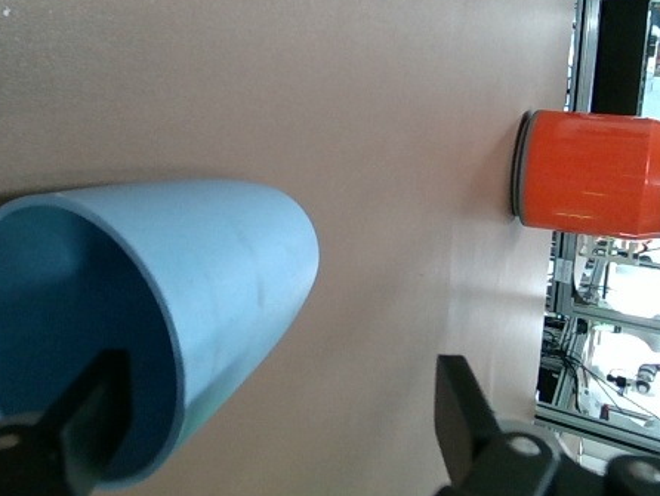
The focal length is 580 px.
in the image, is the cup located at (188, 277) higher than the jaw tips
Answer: yes
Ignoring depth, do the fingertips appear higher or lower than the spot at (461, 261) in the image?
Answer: lower
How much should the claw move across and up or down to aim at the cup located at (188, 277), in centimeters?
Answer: left 2.1 / up 4.0
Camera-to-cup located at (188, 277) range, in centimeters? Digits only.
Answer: 13.7
